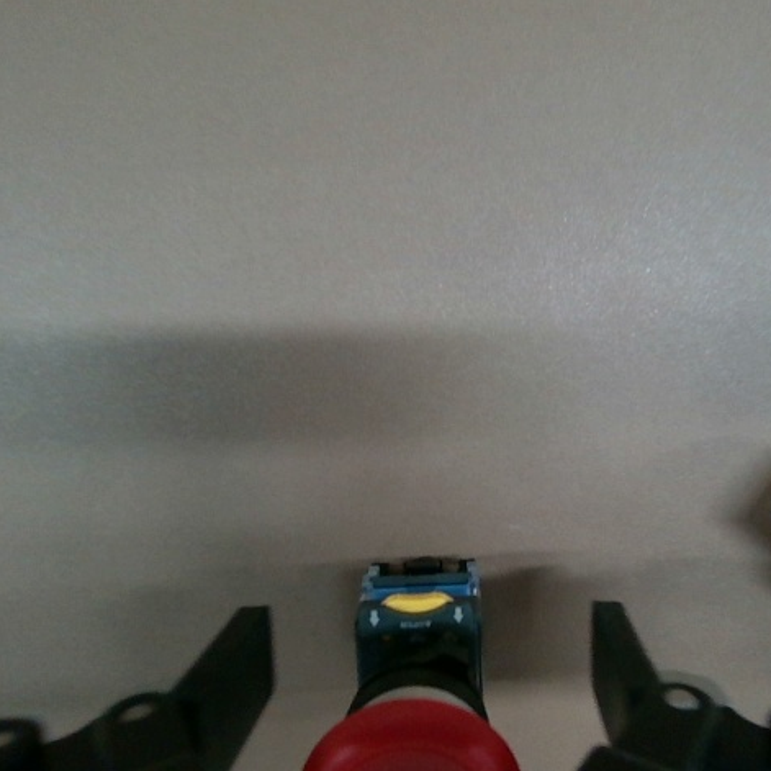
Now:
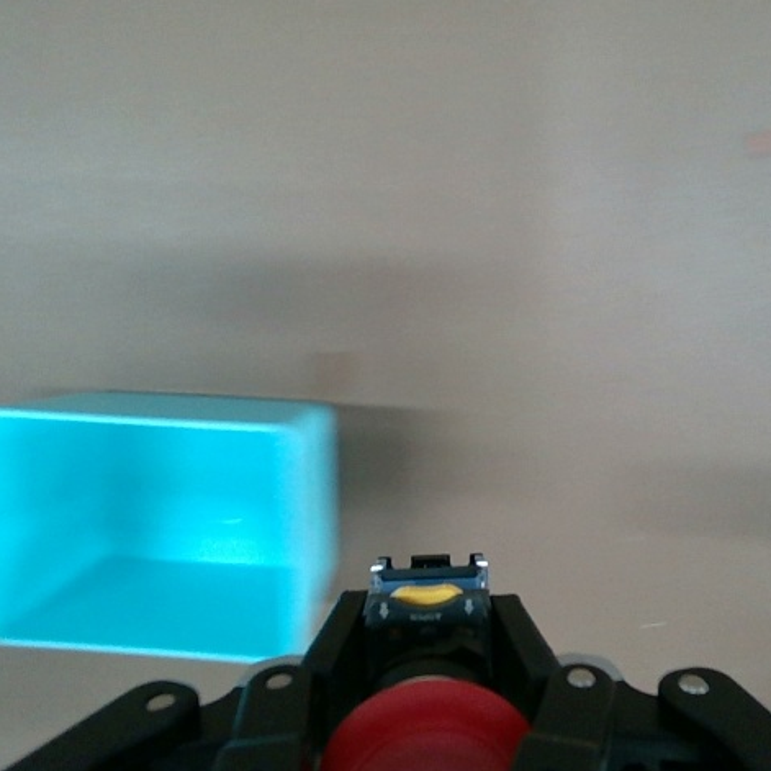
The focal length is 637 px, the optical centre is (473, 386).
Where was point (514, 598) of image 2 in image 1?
on the gripper
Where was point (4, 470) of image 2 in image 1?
out of view
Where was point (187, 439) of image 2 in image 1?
out of view
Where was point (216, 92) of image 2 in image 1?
out of view
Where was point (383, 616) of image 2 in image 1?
moved
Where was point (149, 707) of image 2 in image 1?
on the gripper
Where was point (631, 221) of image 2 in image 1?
out of view
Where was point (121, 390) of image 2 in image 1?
out of view
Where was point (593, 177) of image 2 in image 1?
out of view
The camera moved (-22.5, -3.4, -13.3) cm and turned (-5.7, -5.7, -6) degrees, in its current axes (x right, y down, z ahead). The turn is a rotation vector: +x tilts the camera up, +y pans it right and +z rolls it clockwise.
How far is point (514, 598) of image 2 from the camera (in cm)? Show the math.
Match in image 1: it moves with the camera, so can't triangulate
Estimated depth: about 15.4 cm
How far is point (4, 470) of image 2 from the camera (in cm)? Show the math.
Match in image 1: out of view, so can't triangulate
Estimated depth: about 29.5 cm
